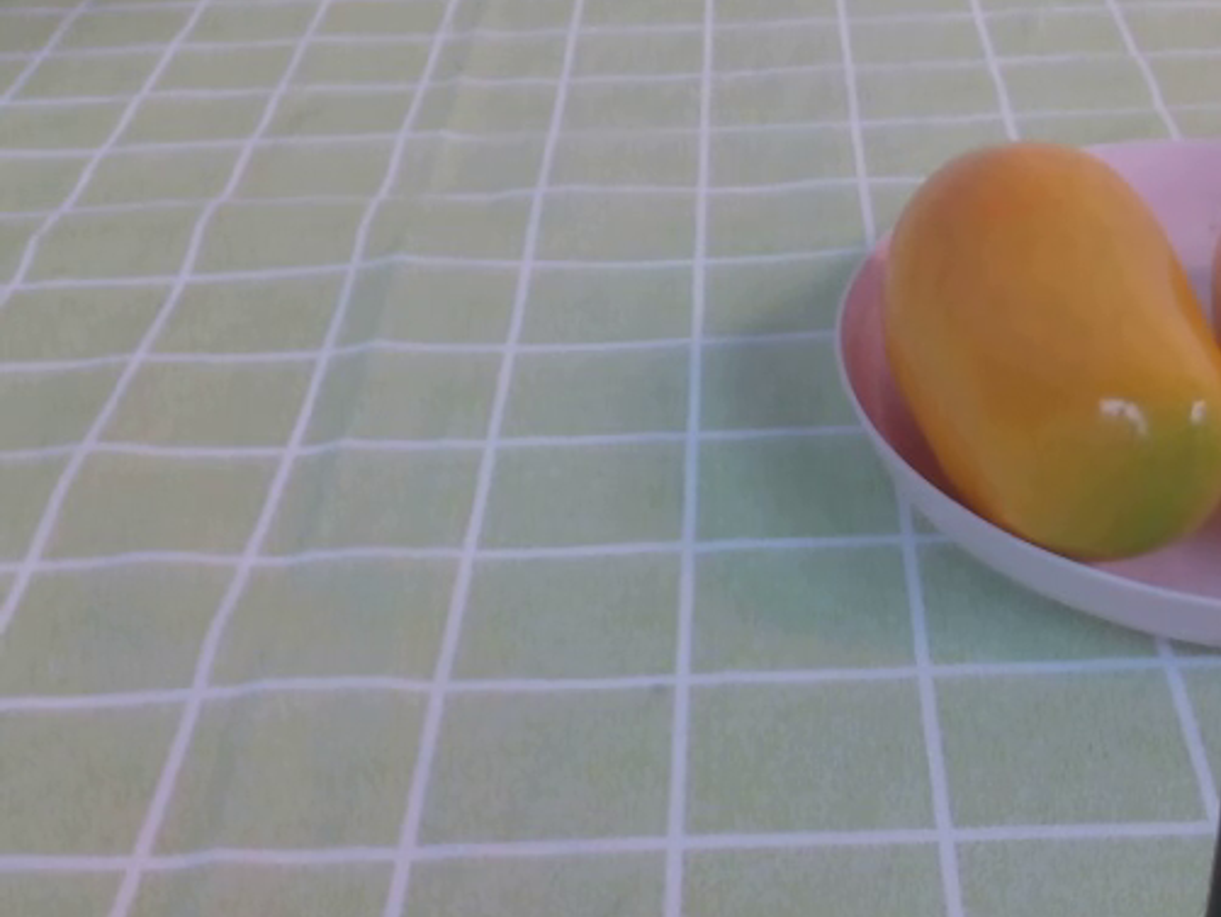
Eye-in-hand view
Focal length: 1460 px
Robot gripper fingers open to 30 mm: is the mango near <1066, 385> narrow enough to fit between them?
A. No
B. Yes
A
With the wrist camera held in place, toward which side should the mango near <1066, 385> be moved to centre it horizontally in the image?
A. left
B. right
A
